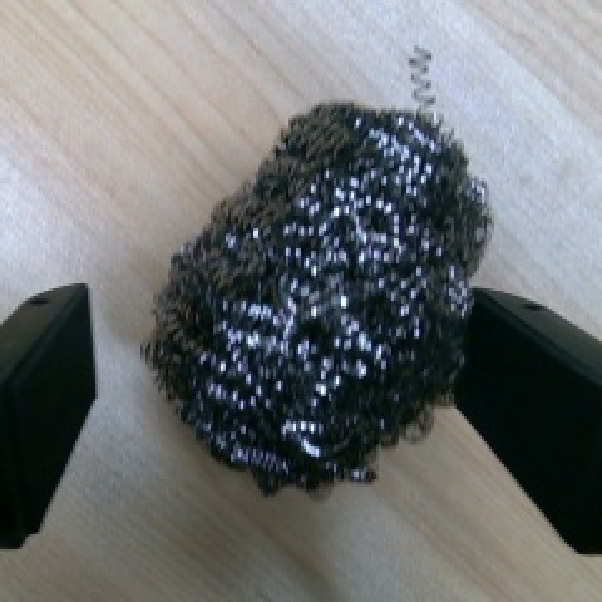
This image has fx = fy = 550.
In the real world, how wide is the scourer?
Something like 61 millimetres.
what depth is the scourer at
The scourer sits about 81 millimetres away.
